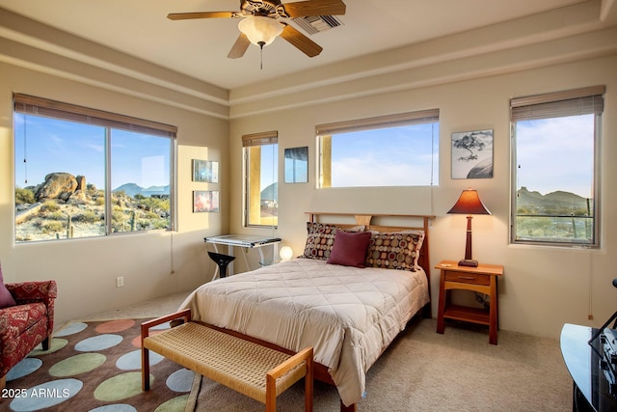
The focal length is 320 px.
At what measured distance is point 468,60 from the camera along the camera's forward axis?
3.22 m

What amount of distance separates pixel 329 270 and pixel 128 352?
1.87 meters

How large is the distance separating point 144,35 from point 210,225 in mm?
2669

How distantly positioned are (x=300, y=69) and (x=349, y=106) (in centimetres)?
77

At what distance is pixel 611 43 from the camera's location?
2.64m

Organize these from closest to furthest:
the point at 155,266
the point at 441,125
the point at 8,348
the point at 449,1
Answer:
the point at 8,348
the point at 449,1
the point at 441,125
the point at 155,266

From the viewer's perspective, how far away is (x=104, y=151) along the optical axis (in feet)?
12.5

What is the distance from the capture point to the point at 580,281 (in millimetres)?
2877

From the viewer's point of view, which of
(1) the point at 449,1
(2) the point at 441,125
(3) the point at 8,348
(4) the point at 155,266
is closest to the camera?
(3) the point at 8,348

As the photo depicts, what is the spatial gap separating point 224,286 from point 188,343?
501mm

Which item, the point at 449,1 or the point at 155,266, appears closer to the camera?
the point at 449,1

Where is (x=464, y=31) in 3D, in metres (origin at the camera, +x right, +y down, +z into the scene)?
(1.49, -1.67, 3.11)

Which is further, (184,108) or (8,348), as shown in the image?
(184,108)

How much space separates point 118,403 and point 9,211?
2.23m

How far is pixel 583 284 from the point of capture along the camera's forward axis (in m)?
2.87

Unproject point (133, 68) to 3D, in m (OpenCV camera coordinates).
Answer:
(-1.96, -1.54, 3.63)

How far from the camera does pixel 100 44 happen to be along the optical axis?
11.0 ft

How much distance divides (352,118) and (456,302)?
8.00ft

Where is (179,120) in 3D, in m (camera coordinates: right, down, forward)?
(-1.79, -1.19, 4.51)

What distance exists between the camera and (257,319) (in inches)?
87.7

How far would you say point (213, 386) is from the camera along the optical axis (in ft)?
7.32

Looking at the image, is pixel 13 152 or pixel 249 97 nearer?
pixel 13 152

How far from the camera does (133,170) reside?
409 centimetres
